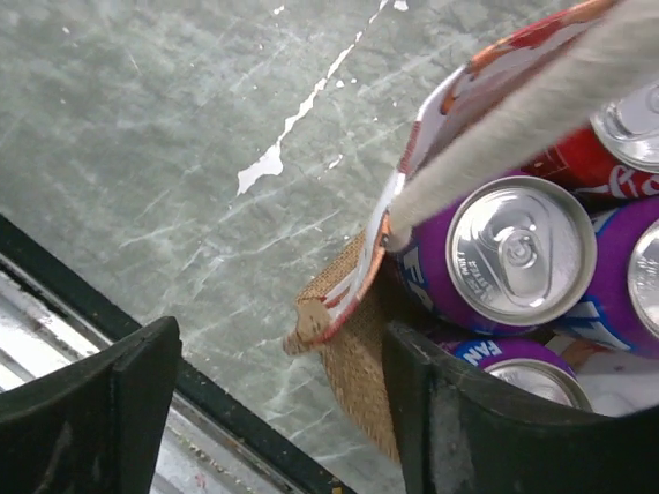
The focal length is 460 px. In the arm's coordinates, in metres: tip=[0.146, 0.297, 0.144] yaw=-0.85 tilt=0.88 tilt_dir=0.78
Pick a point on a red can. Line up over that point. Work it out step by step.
Red can: at (601, 162)
Spot straight below the gripper: (308, 299)
Error right in the picture ≈ 0.112 m
Error up in the picture ≈ 0.058 m
Picture right, in the arm's axes = (cos(yaw), sin(yaw)) = (cos(-0.85), sin(-0.85)) = (0.660, -0.751)
Picture up, in the arm's axes = (-sin(yaw), cos(yaw)) = (0.751, 0.660)
Move = error right × picture right + error up × picture up = 0.112 × (0.660, -0.751) + 0.058 × (0.751, 0.660) = (0.117, -0.046) m
New position = tip + move = (0.146, 0.297) + (0.117, -0.046) = (0.263, 0.251) m
Length of the move = √(0.117² + (-0.046)²) = 0.126 m
Lined up before moving (within 0.02 m)? 0.126 ≥ 0.02, so no
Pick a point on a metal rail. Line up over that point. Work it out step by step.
Metal rail: at (36, 300)
Spot straight below the gripper: (308, 299)
Error right in the picture ≈ -0.173 m
Error up in the picture ≈ -0.002 m
Picture right, in the arm's axes = (cos(yaw), sin(yaw)) = (cos(-0.85), sin(-0.85)) = (0.660, -0.751)
Picture up, in the arm's axes = (-sin(yaw), cos(yaw)) = (0.751, 0.660)
Move = error right × picture right + error up × picture up = -0.173 × (0.660, -0.751) + (-0.002) × (0.751, 0.660) = (-0.116, 0.129) m
New position = tip + move = (0.146, 0.297) + (-0.116, 0.129) = (0.030, 0.426) m
Length of the move = √((-0.116)² + 0.129²) = 0.173 m
Lined up before moving (within 0.02 m)? 0.173 ≥ 0.02, so no
